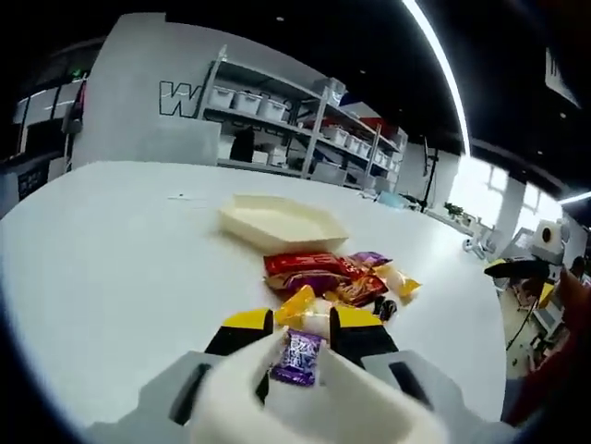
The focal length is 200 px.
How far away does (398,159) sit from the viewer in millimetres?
4147

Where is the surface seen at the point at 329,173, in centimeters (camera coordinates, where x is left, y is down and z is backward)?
(-40.4, -67.3, -258.0)

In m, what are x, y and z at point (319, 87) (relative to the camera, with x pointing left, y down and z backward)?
(-0.302, -1.998, -2.371)

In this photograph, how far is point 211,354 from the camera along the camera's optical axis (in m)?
0.060

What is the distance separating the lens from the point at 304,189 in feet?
2.858

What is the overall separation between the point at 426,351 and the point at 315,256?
16.5 cm

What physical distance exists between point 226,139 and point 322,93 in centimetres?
141.1

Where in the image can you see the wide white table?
[111,250]

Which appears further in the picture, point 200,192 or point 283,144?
point 283,144

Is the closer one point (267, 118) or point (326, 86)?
point (267, 118)

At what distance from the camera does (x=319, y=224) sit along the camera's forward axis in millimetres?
374

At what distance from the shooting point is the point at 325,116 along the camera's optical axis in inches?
114.91

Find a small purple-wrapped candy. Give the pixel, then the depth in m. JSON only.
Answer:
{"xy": [297, 356], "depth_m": 0.104}

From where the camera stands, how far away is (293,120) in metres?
2.735

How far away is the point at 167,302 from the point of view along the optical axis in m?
0.122

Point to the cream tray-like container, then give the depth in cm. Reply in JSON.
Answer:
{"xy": [277, 222], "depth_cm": 34.3}

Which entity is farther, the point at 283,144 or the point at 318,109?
the point at 283,144

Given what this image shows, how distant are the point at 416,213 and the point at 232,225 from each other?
4.924ft

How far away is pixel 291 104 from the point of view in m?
2.648

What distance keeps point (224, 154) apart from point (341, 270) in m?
2.254
